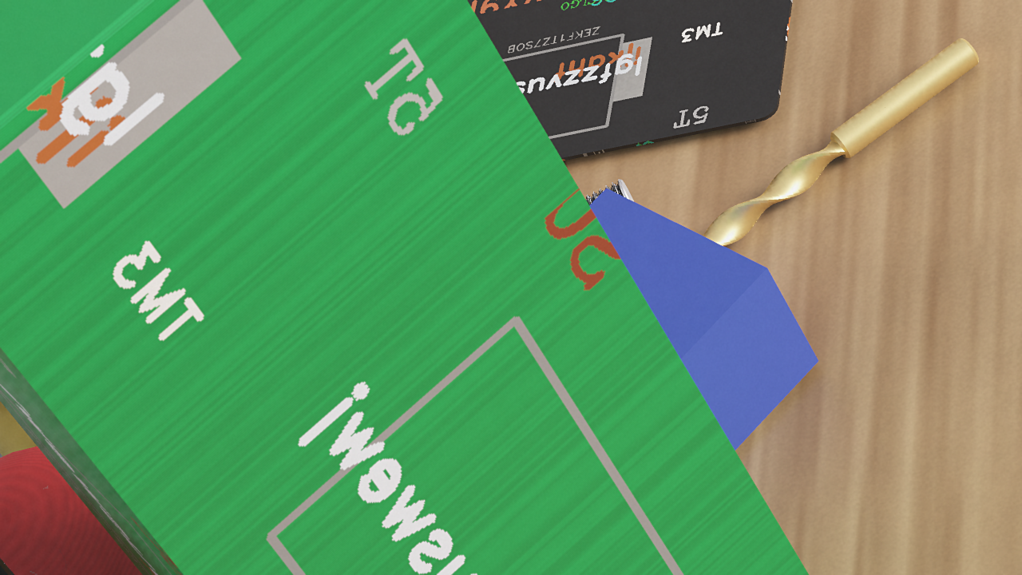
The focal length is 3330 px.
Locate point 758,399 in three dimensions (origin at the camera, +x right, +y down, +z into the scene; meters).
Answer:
(0.042, 0.019, 0.566)

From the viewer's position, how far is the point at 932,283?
576 mm

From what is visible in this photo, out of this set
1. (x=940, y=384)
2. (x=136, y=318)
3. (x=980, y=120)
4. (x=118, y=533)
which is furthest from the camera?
(x=980, y=120)

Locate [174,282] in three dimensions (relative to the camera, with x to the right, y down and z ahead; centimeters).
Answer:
(-3.9, -0.1, 38.4)

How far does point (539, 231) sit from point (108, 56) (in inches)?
2.69

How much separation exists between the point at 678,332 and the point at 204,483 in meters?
0.17

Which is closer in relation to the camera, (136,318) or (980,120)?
(136,318)

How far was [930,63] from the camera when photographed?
60.4 centimetres

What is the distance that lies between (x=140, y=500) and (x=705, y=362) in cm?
17.8

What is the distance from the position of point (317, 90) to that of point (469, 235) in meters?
0.03

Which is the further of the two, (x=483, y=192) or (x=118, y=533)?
(x=118, y=533)

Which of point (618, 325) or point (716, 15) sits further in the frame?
point (716, 15)

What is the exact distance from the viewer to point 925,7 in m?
0.62

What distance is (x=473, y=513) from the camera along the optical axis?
1.394 ft

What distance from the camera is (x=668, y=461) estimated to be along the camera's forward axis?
17.34 inches

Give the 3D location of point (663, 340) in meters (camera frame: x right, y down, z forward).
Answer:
(0.020, 0.007, 0.431)

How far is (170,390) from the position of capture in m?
0.39

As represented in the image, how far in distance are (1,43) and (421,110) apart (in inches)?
2.02

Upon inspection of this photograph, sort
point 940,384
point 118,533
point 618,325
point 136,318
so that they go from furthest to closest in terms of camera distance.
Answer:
point 940,384, point 118,533, point 618,325, point 136,318

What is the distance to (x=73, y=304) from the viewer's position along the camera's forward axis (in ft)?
1.24

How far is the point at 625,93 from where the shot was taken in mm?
640

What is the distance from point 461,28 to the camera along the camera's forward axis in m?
0.39
